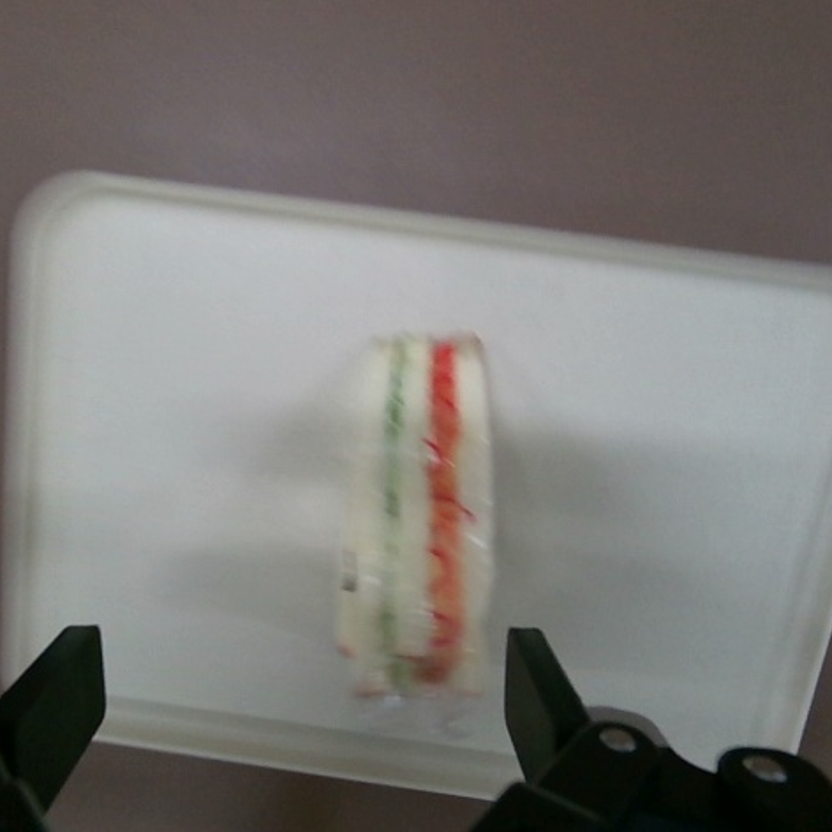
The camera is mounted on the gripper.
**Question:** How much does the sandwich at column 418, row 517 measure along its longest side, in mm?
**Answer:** ~154 millimetres

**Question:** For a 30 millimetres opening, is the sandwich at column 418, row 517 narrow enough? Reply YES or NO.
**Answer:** NO

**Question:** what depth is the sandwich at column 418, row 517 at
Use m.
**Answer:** ~0.286 metres

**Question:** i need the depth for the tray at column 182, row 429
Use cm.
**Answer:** ~31.2 centimetres

